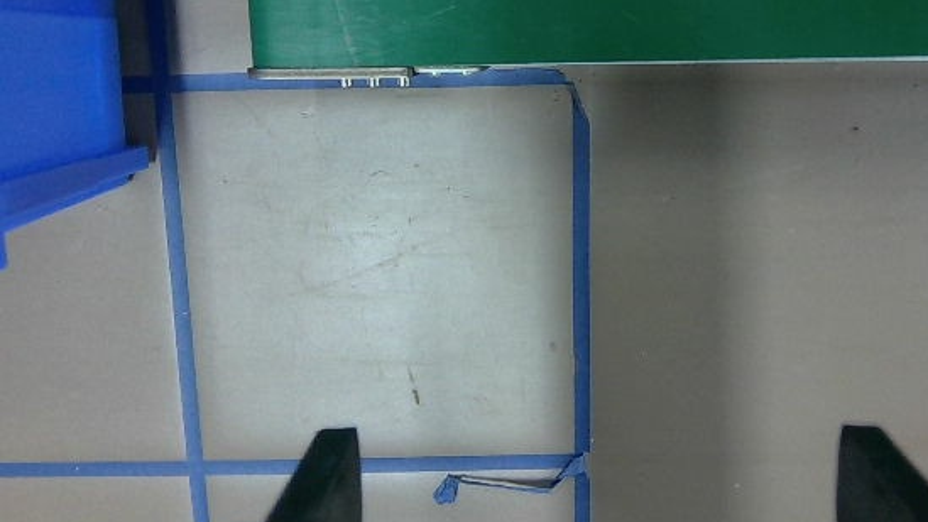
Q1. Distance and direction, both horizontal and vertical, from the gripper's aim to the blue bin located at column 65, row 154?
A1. Correction is 0.254 m left and 0.035 m up.

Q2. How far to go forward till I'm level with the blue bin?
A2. Roughly 0.234 m ahead of the tips.

